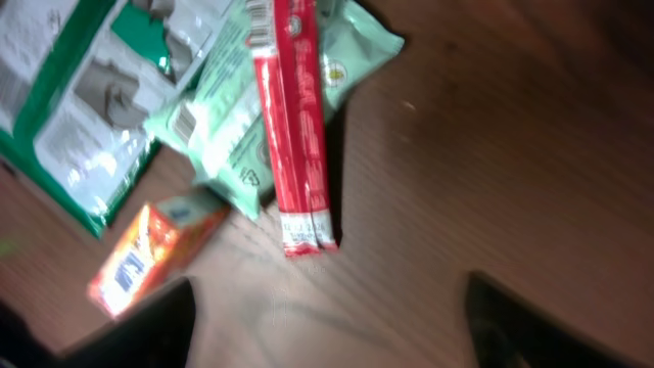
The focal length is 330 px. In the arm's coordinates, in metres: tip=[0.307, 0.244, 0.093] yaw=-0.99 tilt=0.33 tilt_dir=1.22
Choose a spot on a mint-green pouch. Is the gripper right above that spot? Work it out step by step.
Mint-green pouch: at (209, 126)
Going straight down, the gripper lands at: (360, 212)
Gap right in the picture: about -0.075 m
Gap up in the picture: about 0.050 m
Picture right, in the arm's axes = (cos(yaw), sin(yaw)) = (cos(-0.99), sin(-0.99)) = (0.549, -0.836)
Picture up, in the arm's axes = (-sin(yaw), cos(yaw)) = (0.836, 0.549)
Move = gap right * picture right + gap up * picture up = -0.075 * (0.549, -0.836) + 0.050 * (0.836, 0.549) = (0.001, 0.090) m
New position = tip + move = (0.307, 0.244) + (0.001, 0.090) = (0.308, 0.334) m
Distance to move = sqrt(0.001^2 + 0.090^2) = 0.090 m
Lined up (within 0.02 m)? 0.090 >= 0.02, so no
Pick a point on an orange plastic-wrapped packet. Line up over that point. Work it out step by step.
Orange plastic-wrapped packet: at (159, 244)
Going straight down, the gripper lands at: (360, 212)
Gap right in the picture: about -0.096 m
Gap up in the picture: about -0.010 m
Picture right, in the arm's axes = (cos(yaw), sin(yaw)) = (cos(-0.99), sin(-0.99)) = (0.549, -0.836)
Picture up, in the arm's axes = (-sin(yaw), cos(yaw)) = (0.836, 0.549)
Move = gap right * picture right + gap up * picture up = -0.096 * (0.549, -0.836) + (-0.010) * (0.836, 0.549) = (-0.061, 0.075) m
New position = tip + move = (0.307, 0.244) + (-0.061, 0.075) = (0.246, 0.319) m
Distance to move = sqrt((-0.061)^2 + 0.075^2) = 0.097 m
Lined up before moving (within 0.02 m)? 0.097 >= 0.02, so no
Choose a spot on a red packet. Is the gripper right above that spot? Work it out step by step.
Red packet: at (284, 24)
Going straight down, the gripper lands at: (360, 212)
Gap right in the picture: about -0.031 m
Gap up in the picture: about 0.095 m
Picture right, in the arm's axes = (cos(yaw), sin(yaw)) = (cos(-0.99), sin(-0.99)) = (0.549, -0.836)
Picture up, in the arm's axes = (-sin(yaw), cos(yaw)) = (0.836, 0.549)
Move = gap right * picture right + gap up * picture up = -0.031 * (0.549, -0.836) + 0.095 * (0.836, 0.549) = (0.062, 0.078) m
New position = tip + move = (0.307, 0.244) + (0.062, 0.078) = (0.369, 0.322) m
Distance to move = sqrt(0.062^2 + 0.078^2) = 0.100 m
Lined up (within 0.02 m)? 0.100 >= 0.02, so no
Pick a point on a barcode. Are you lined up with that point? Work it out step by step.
Barcode: at (14, 98)
Going straight down, the gripper lands at: (360, 212)
Gap right in the picture: about -0.220 m
Gap up in the picture: about 0.067 m
Picture right, in the arm's axes = (cos(yaw), sin(yaw)) = (cos(-0.99), sin(-0.99)) = (0.549, -0.836)
Picture up, in the arm's axes = (-sin(yaw), cos(yaw)) = (0.836, 0.549)
Move = gap right * picture right + gap up * picture up = -0.220 * (0.549, -0.836) + 0.067 * (0.836, 0.549) = (-0.065, 0.221) m
New position = tip + move = (0.307, 0.244) + (-0.065, 0.221) = (0.242, 0.465) m
Distance to move = sqrt((-0.065)^2 + 0.221^2) = 0.230 m
Lined up (within 0.02 m)? 0.230 >= 0.02, so no
